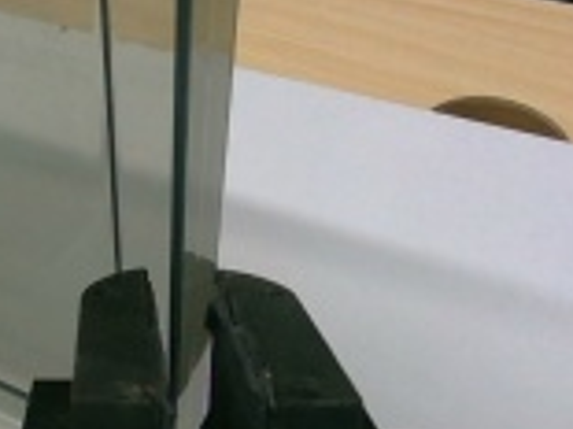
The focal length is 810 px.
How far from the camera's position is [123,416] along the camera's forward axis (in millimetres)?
73

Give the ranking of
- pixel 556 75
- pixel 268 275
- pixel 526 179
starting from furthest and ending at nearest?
pixel 556 75 > pixel 526 179 > pixel 268 275

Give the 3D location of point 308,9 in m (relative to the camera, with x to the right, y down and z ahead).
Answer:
(0.007, -0.078, 0.327)

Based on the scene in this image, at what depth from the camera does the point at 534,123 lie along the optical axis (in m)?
0.293

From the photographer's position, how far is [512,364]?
0.673 ft

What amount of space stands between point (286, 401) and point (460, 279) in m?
0.150

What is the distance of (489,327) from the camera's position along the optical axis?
0.694 feet

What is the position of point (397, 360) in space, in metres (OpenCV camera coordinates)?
(0.026, 0.036, 0.204)

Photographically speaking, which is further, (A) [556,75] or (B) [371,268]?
(A) [556,75]

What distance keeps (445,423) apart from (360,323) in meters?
0.032

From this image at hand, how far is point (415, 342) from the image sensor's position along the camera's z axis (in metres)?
0.208

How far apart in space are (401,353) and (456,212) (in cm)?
4.8

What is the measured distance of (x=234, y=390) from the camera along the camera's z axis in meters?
0.089

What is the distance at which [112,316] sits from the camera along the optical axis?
8.7 cm

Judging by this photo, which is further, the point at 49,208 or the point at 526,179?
the point at 526,179

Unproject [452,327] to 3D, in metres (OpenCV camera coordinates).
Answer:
(0.040, 0.028, 0.211)

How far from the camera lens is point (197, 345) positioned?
10.9cm

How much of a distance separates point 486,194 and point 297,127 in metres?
0.057

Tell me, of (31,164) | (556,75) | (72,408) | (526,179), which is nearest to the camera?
(72,408)

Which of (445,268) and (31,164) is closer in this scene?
(31,164)

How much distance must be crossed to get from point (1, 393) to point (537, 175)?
160 mm

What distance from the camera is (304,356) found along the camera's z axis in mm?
85

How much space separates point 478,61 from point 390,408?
15.8 centimetres
